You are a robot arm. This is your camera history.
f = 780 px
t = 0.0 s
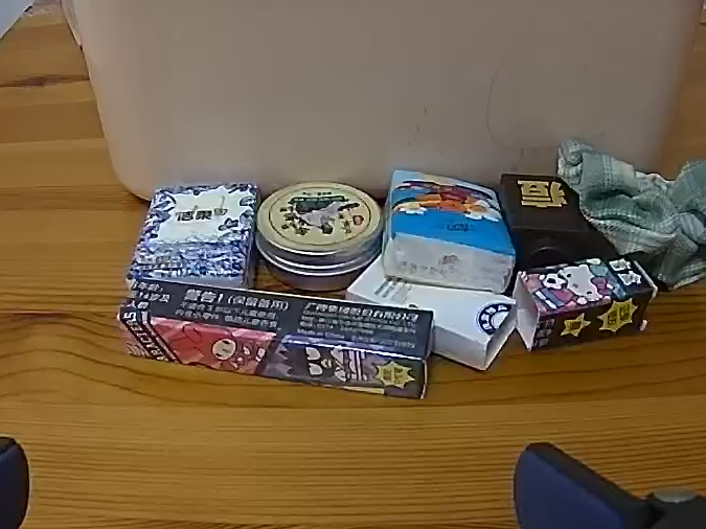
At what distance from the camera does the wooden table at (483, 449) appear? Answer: 25.0 cm
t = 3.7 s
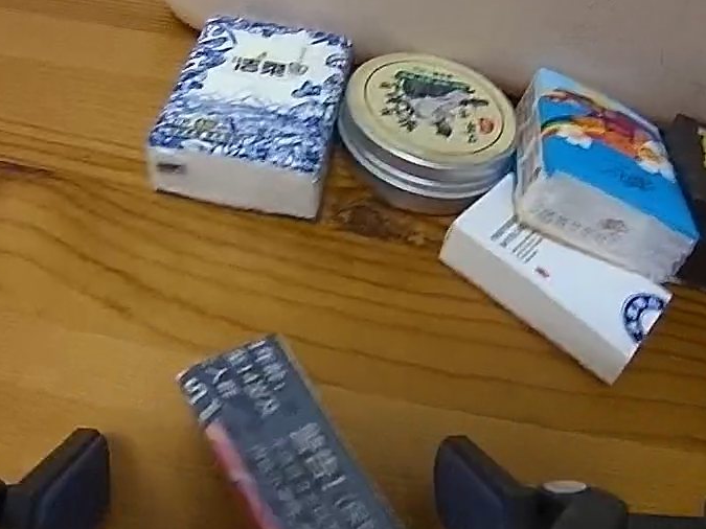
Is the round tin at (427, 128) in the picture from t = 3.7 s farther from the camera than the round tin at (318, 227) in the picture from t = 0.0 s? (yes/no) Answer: No
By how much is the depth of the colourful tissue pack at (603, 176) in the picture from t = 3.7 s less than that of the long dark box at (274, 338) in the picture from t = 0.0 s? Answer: 8.0 cm
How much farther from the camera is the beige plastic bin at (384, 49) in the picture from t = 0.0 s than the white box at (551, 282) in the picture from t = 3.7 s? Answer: 11.0 cm
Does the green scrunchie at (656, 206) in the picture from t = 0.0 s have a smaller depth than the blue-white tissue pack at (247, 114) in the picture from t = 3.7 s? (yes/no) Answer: No
